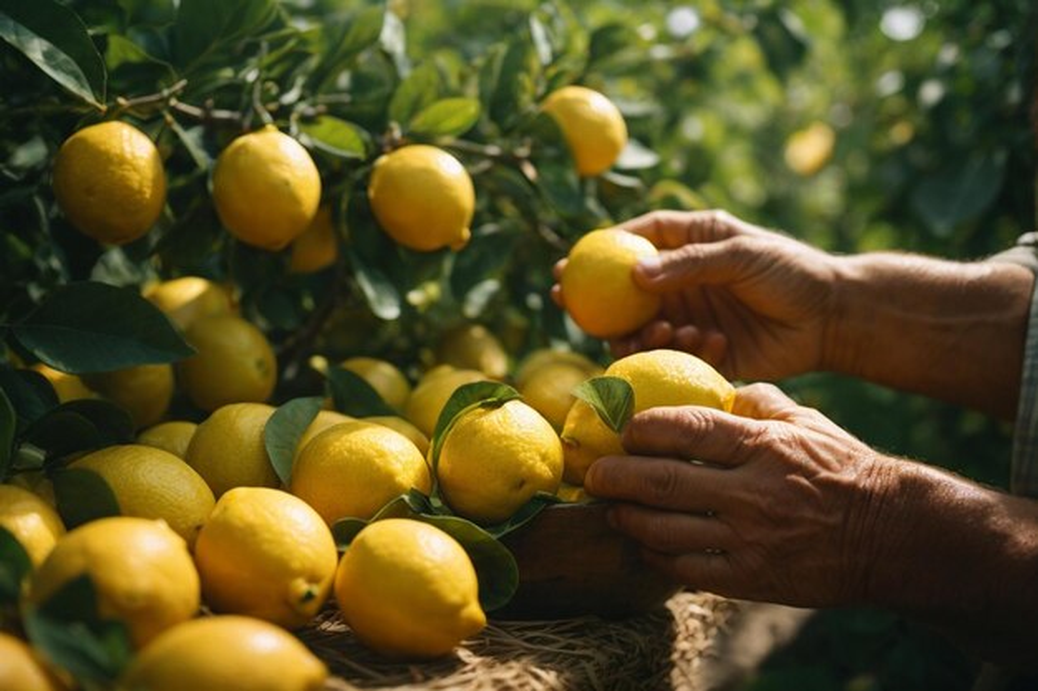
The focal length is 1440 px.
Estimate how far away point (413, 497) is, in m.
0.764
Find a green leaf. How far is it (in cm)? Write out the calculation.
Location: (98, 330)
Opposite edges: (12, 325), (193, 350)
Apparent size = √((193 - 12)² + (350 - 325)²) = 183 px
True size ≈ 9.9 cm
Depth = focal length × true size / apparent size = 1440 × 9.9 / 183 = 77.9 cm
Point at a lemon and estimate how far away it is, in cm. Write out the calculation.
Location: (649, 393)
Opposite edges: (564, 448), (708, 365)
Apparent size = √((708 - 564)² + (448 - 365)²) = 166 px
True size ≈ 9.3 cm
Depth = focal length × true size / apparent size = 1440 × 9.3 / 166 = 80.7 cm
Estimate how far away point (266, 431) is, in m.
0.807
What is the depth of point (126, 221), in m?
0.810
